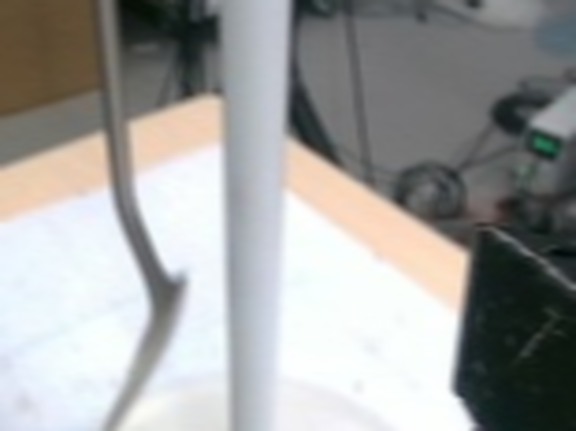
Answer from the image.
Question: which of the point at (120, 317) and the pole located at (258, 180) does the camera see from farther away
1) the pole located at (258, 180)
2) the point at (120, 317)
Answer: 2)

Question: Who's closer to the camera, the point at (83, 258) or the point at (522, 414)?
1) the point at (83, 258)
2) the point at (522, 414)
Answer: 2)

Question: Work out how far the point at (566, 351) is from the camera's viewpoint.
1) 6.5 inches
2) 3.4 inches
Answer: 2)

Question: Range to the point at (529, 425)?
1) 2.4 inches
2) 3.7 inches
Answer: 2)

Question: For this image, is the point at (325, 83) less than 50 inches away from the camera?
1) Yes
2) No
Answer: 2)

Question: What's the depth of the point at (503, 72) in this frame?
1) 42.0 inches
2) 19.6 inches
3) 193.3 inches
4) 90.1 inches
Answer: 4)

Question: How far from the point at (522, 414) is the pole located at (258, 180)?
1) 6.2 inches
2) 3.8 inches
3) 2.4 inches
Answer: 1)

